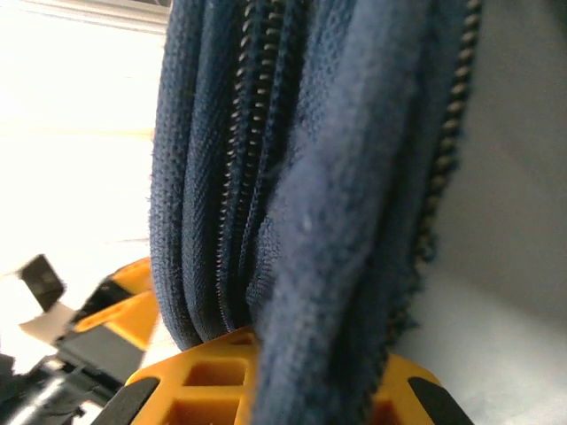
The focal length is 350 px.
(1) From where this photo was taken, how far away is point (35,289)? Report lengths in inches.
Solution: It's 10.9 inches away.
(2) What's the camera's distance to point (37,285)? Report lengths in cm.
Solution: Roughly 28.0 centimeters.
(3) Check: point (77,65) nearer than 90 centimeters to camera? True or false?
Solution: True
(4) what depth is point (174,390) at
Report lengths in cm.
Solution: The camera is 5.9 centimeters from point (174,390).
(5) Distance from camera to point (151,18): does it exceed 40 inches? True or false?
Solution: False
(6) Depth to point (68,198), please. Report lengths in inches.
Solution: Point (68,198) sits about 26.4 inches away.
